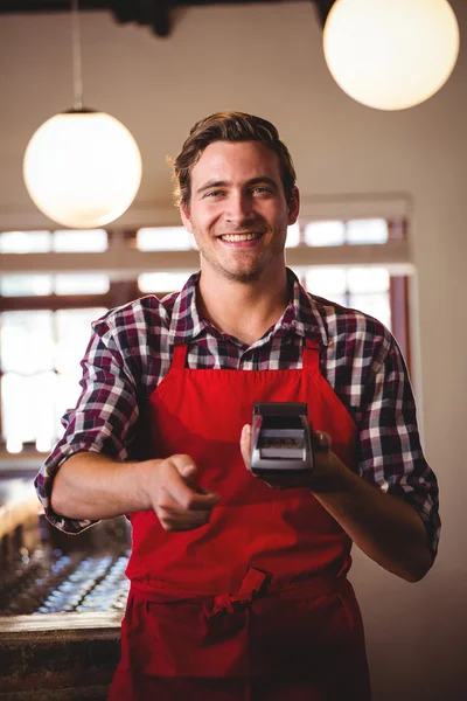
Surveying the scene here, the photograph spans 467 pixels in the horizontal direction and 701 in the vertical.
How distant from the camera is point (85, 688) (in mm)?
1702

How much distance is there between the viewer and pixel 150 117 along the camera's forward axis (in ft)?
14.7

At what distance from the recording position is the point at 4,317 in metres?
5.01

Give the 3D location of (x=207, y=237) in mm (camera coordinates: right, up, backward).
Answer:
(-49, 210, -1449)

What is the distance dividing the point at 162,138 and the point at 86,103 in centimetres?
49

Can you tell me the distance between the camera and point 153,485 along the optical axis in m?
0.99

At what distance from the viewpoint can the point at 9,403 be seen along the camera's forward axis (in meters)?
5.07

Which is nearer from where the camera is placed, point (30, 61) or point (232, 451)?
point (232, 451)

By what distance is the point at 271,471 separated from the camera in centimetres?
98

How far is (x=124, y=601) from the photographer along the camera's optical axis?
85.3 inches

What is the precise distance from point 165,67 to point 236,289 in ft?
11.2

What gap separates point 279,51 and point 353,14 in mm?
2476

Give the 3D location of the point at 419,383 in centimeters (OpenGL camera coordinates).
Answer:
(105, -19, -439)

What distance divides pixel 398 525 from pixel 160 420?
0.45 m

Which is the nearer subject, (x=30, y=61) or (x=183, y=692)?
(x=183, y=692)

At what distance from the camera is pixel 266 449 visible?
3.25 feet

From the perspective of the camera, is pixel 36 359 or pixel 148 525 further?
pixel 36 359

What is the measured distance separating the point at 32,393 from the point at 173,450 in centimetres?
387

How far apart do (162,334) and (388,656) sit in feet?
10.6

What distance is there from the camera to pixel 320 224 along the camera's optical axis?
15.7 feet

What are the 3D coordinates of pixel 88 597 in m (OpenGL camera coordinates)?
(-0.42, -0.72, -2.27)
